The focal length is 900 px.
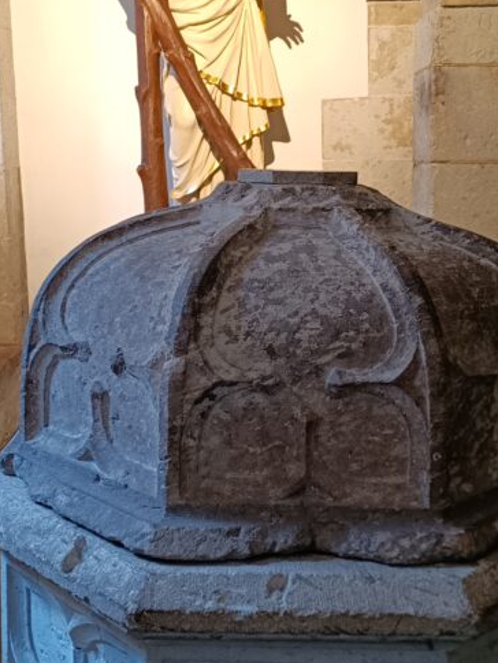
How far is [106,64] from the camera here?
4994 millimetres

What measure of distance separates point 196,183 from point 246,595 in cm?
367

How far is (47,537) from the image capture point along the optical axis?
124 centimetres

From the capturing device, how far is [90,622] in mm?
1238

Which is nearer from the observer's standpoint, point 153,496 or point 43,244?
point 153,496

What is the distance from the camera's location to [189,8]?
4.42 m

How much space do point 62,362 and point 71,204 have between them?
12.8ft

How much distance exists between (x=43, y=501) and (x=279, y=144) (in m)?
4.00

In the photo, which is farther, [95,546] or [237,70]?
[237,70]

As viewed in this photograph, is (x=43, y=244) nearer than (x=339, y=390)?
No

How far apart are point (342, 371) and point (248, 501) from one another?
0.67ft

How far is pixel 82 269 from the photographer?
4.67 feet

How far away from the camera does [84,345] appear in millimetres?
1294

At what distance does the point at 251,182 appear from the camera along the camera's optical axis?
146cm

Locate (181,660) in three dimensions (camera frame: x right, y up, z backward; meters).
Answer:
(-0.09, -0.42, -1.16)

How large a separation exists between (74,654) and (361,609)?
0.46 meters

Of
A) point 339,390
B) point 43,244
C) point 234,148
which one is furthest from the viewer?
point 43,244

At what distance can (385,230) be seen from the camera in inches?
54.5

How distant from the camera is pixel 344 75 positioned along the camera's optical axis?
196 inches

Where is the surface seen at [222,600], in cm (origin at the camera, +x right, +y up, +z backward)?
(-3, -32, -108)

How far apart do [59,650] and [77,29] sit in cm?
425

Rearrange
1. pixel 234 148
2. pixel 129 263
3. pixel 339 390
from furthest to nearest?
1. pixel 234 148
2. pixel 129 263
3. pixel 339 390

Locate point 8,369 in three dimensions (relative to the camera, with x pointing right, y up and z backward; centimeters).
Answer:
(-111, -18, -418)
